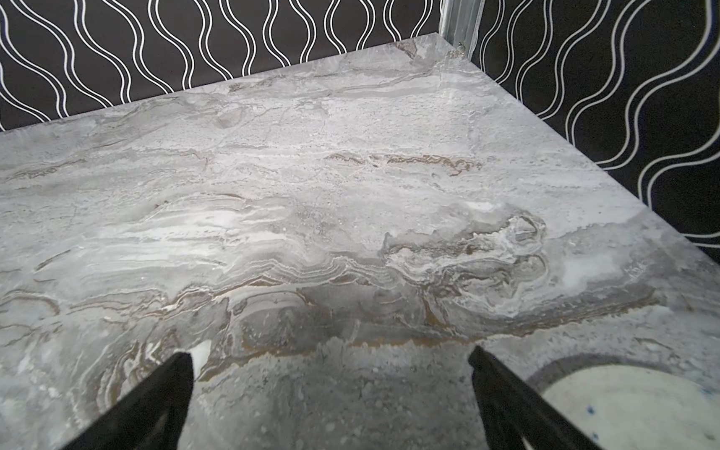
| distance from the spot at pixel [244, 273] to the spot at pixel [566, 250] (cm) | 19.9 |
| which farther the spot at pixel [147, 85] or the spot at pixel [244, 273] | spot at pixel [147, 85] |
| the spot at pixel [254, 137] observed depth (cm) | 26.3 |
